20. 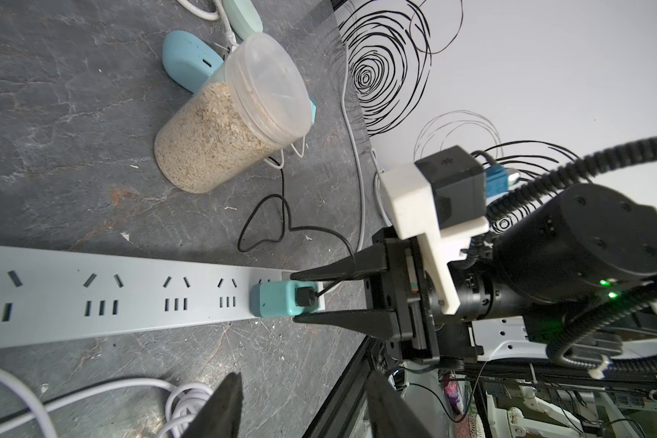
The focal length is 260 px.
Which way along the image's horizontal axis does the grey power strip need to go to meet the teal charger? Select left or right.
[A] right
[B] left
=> A
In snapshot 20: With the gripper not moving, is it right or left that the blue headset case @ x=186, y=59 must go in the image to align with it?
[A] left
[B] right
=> B
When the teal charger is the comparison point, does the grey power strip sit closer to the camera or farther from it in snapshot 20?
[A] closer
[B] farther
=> A
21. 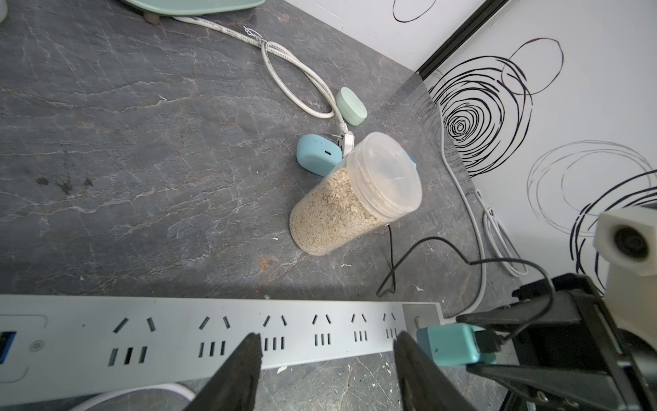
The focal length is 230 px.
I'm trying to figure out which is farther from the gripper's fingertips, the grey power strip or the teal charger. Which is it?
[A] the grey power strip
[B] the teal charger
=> B
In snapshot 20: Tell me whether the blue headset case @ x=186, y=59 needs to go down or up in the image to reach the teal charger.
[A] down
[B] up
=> A
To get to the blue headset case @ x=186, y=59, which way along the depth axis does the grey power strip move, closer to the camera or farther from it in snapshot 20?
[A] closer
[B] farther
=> B
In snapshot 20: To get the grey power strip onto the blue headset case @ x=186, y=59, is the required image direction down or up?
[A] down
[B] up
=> B
